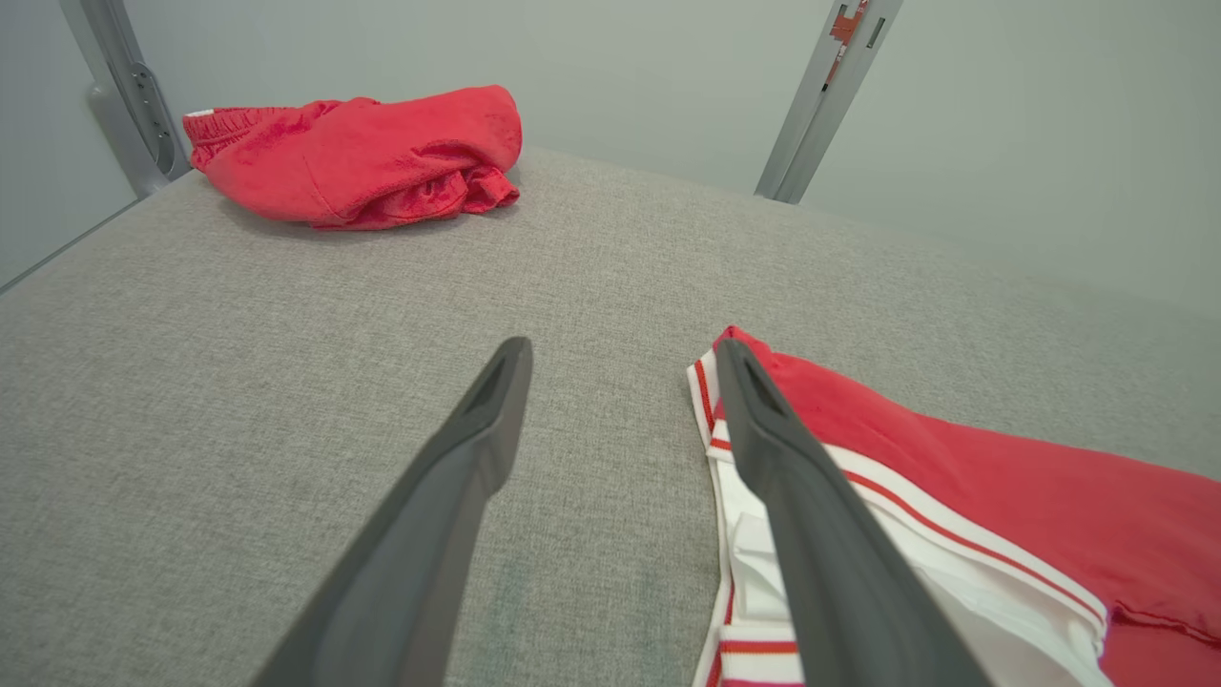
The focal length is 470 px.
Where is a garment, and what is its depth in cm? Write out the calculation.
Position in the image: (358, 163)
Endpoints: (207, 176), (519, 150)
Size in pixels = sqrt((519 - 207)^2 + (176 - 150)^2) = 313 px
Actual size: about 18.2 cm
Distance from the camera = focal length * actual size / size in pixels = 470 * 18.2 / 313 = 27.3 cm
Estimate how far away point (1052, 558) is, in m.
0.183
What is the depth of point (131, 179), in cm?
64.7
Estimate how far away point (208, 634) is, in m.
0.137
